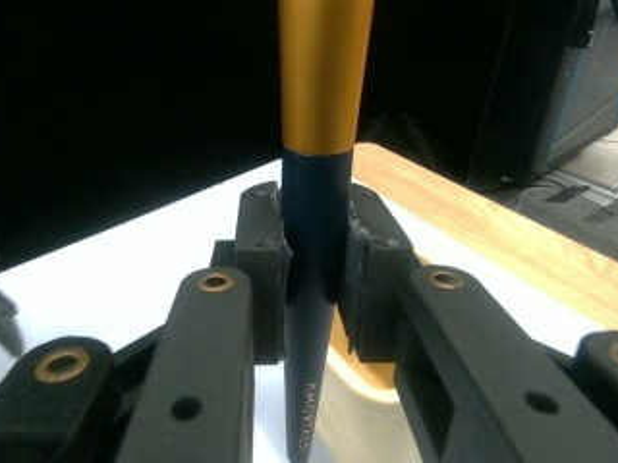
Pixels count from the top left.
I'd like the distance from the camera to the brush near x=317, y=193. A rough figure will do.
About 3 inches
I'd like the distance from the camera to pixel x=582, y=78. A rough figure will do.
About 55 inches
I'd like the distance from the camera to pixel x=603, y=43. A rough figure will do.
About 54 inches
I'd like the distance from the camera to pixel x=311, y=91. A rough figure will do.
About 3 inches
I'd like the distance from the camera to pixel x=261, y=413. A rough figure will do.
About 11 inches
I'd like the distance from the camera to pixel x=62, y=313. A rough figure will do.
About 14 inches
